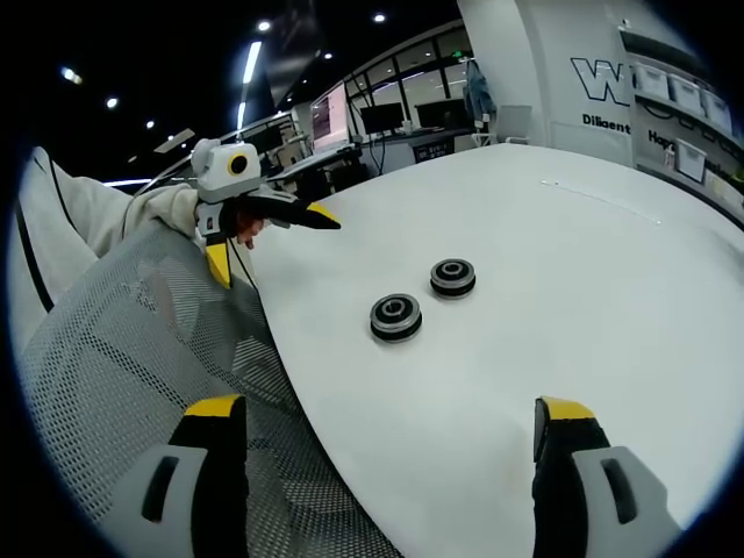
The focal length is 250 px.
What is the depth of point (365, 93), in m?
3.899
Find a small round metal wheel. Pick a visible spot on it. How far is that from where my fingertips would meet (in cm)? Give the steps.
Where the fingertips would meet: at (390, 398), depth ≈ 12.5 cm
Small round metal wheel: at (396, 319), depth ≈ 19.2 cm
Ahead = object depth − fingertip depth = 19.2 − 12.5 = 6.7 cm
Right of the fingertips ≈ 0.7 cm
Down from the fingertips ≈ -3.6 cm
Straight-line distance = √(ahead² + right² + down²) = √(6.7² + 0.7² + (-3.6)²) = 7.6 cm
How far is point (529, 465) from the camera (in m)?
0.093
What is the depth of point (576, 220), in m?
0.278
